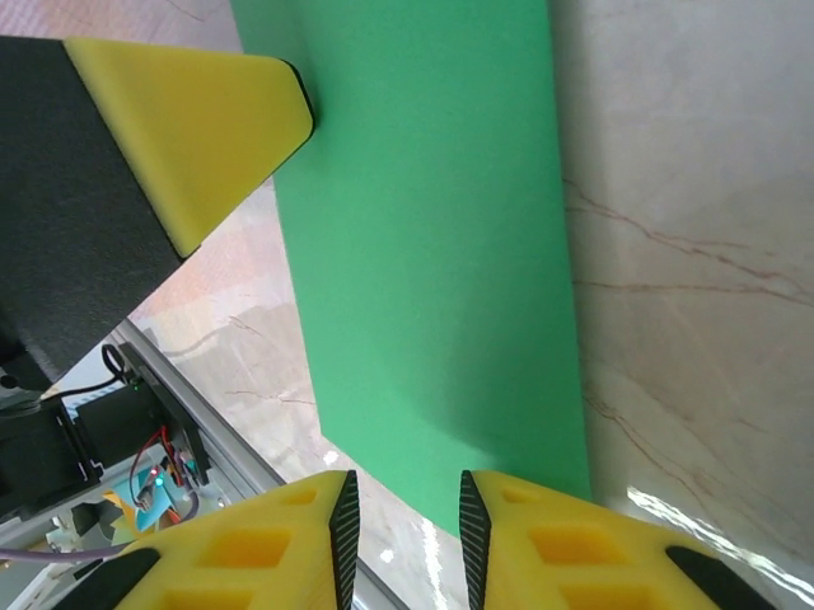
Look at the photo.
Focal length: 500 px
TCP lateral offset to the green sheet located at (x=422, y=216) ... right 0.3 cm
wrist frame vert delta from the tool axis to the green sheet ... up 4.4 cm
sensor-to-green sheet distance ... 10.3 cm
